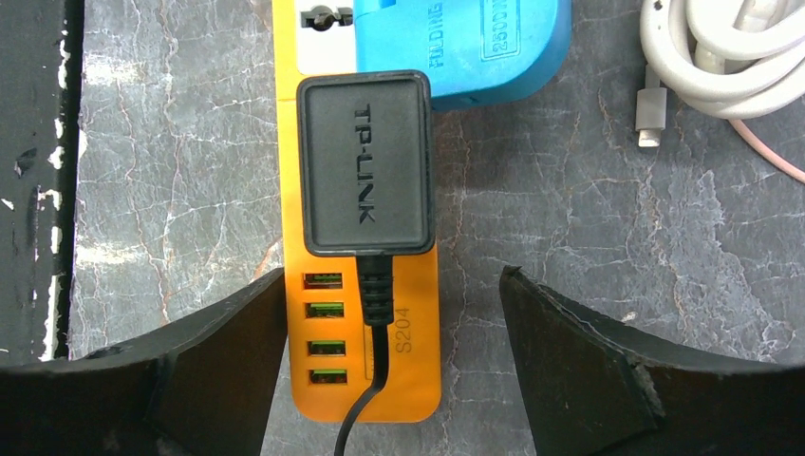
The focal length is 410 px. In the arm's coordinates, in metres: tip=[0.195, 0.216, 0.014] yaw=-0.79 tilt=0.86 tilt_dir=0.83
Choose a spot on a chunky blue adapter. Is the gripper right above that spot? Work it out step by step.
Chunky blue adapter: pixel (487, 47)
Spot straight below the gripper: (396, 275)
Error right in the image: about 0.024 m
Error up in the image: about 0.060 m
Image right, in the arm's axes = (cos(yaw), sin(yaw)) = (cos(-0.79), sin(-0.79)) = (0.704, -0.710)
Image up, in the arm's axes = (-sin(yaw), cos(yaw)) = (0.710, 0.704)
Move = error right * image right + error up * image up = 0.024 * (0.704, -0.710) + 0.060 * (0.710, 0.704) = (0.059, 0.025) m
Goal = tip + move = (0.195, 0.216) + (0.059, 0.025) = (0.254, 0.241) m
Length of the move = sqrt(0.059^2 + 0.025^2) = 0.064 m
Lined up (within 0.02 m)? 0.064 >= 0.02, so no
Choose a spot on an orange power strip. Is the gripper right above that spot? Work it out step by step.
Orange power strip: pixel (327, 332)
Spot straight below the gripper: (396, 275)
Error right in the image: about -0.019 m
Error up in the image: about -0.015 m
Image right, in the arm's axes = (cos(yaw), sin(yaw)) = (cos(-0.79), sin(-0.79)) = (0.704, -0.710)
Image up, in the arm's axes = (-sin(yaw), cos(yaw)) = (0.710, 0.704)
Move = error right * image right + error up * image up = -0.019 * (0.704, -0.710) + (-0.015) * (0.710, 0.704) = (-0.024, 0.003) m
Goal = tip + move = (0.195, 0.216) + (-0.024, 0.003) = (0.171, 0.219) m
Length of the move = sqrt((-0.024)^2 + 0.003^2) = 0.024 m
Lined up (within 0.02 m)? 0.024 >= 0.02, so no
